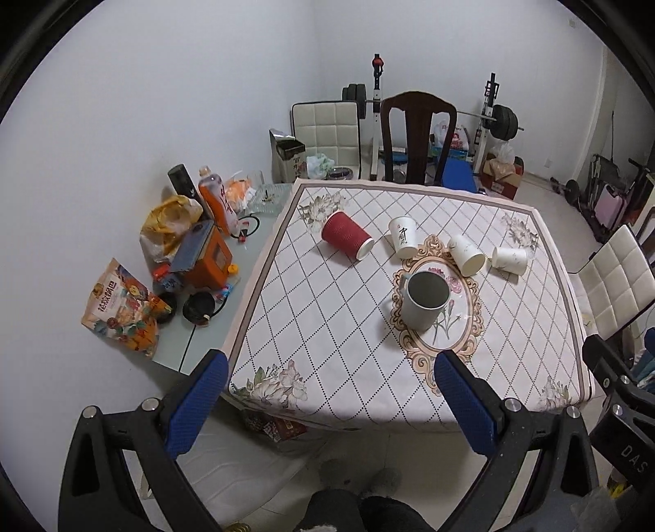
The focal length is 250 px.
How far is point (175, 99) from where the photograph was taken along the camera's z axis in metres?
0.475

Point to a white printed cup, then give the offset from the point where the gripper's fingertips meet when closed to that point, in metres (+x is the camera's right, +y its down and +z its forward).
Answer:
(403, 237), offset (0.174, -0.128, 0.433)

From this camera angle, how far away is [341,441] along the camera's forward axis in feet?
3.073

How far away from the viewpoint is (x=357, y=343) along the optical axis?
19.06 inches

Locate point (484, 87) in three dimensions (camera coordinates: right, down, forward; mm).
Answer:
(1415, -1731, 1452)

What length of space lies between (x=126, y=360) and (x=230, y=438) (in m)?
0.347

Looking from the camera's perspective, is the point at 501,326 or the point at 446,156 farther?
the point at 446,156

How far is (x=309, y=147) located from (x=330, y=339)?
1.308m

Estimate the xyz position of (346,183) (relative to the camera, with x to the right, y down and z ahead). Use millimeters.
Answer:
(59, -319, 807)

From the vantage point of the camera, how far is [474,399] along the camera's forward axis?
0.074m

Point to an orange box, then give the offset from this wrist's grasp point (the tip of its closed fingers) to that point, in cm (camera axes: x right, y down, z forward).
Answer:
[206,262], offset (-27.4, -6.9, 38.5)

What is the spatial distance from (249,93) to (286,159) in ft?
1.283

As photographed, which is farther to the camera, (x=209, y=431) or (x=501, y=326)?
(x=209, y=431)

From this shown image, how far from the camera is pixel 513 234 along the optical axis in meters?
0.616

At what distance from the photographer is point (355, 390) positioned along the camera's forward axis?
42.6cm

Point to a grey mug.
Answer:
(423, 299)

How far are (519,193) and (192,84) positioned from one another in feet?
8.876

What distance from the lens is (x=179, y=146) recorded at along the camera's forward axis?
0.561m

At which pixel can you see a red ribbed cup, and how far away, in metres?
(346,242), 0.572 metres

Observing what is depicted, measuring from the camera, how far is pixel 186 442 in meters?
0.065
